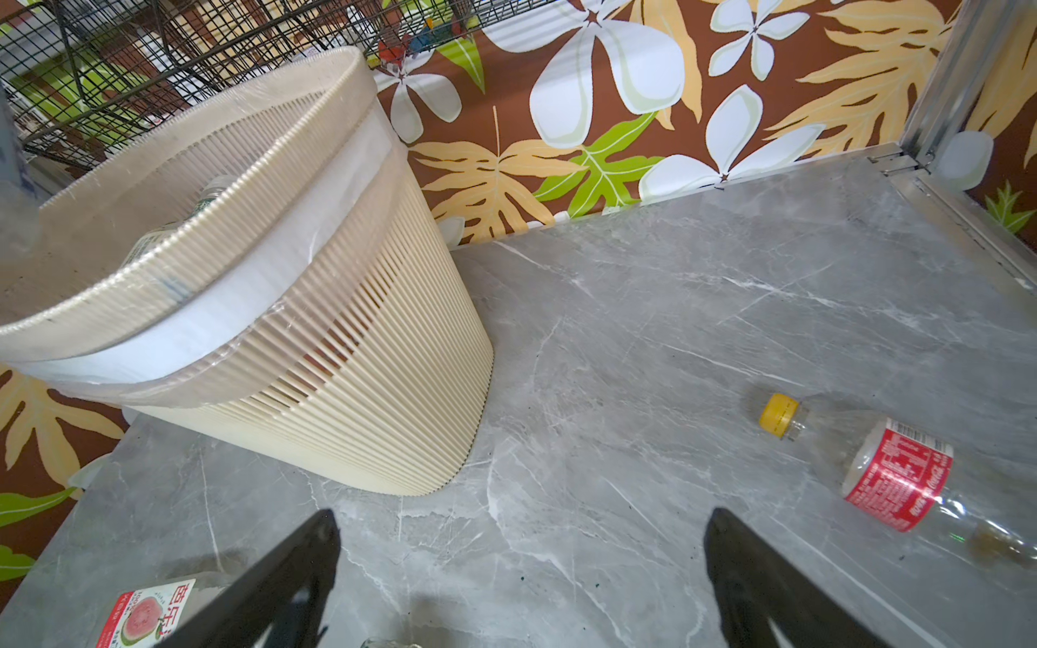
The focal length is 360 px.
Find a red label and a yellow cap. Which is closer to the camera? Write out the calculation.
Red label: at (894, 493), depth: about 22.3 cm
Yellow cap: at (783, 406), depth: about 27.7 cm
Compare the depths: 22.3 < 27.7
Closer: red label
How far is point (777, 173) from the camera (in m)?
0.477
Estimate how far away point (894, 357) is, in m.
0.313
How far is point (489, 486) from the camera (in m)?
0.355
